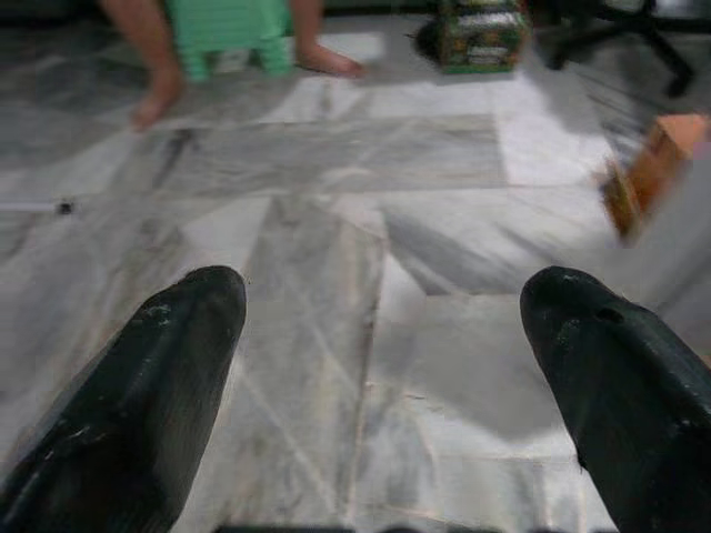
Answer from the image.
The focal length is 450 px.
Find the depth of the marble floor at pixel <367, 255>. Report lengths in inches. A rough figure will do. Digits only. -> 38
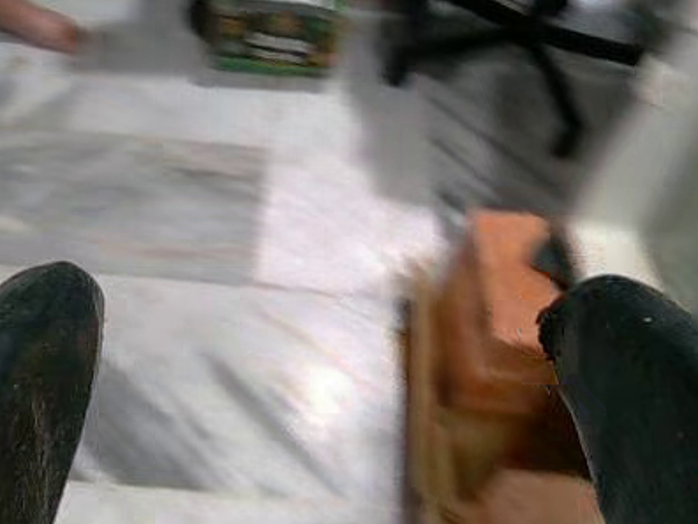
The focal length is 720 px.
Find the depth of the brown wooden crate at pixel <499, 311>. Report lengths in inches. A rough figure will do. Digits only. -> 31
